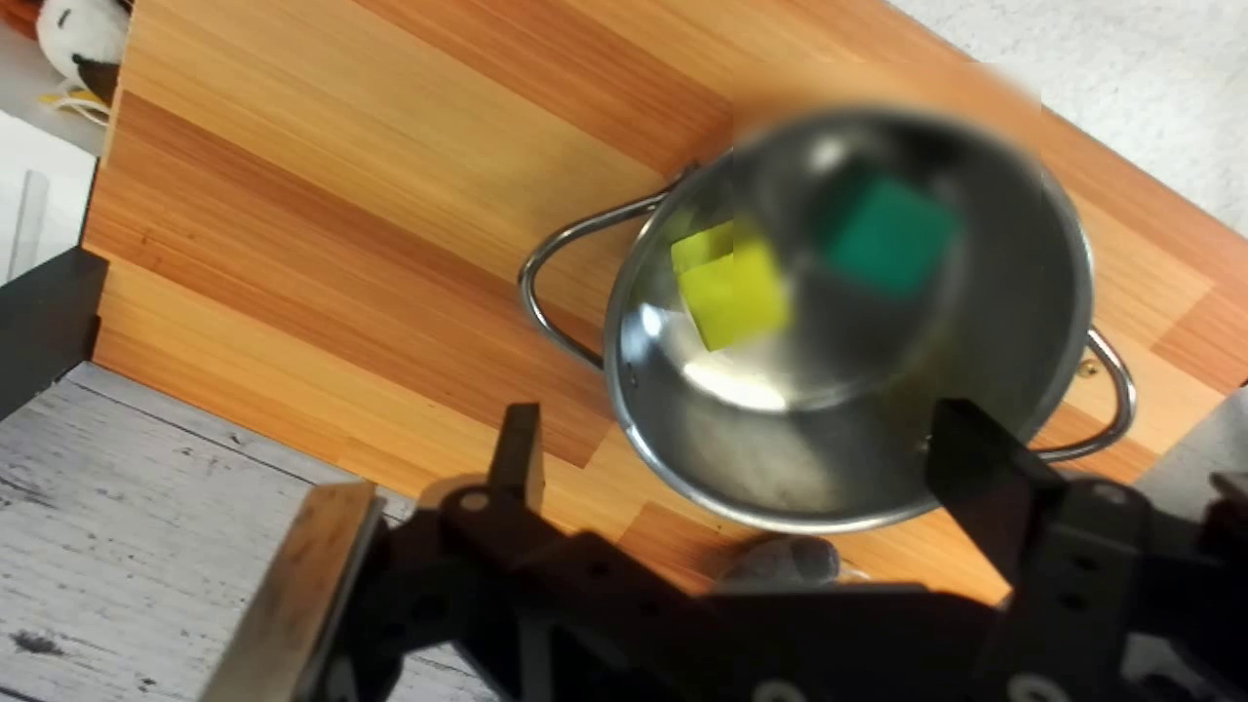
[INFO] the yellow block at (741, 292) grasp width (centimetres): 3
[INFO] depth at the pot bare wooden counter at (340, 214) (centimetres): 25
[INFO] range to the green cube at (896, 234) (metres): 0.23
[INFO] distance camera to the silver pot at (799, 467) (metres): 0.23
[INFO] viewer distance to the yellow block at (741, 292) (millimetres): 223
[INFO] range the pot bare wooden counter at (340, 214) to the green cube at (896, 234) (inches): 7
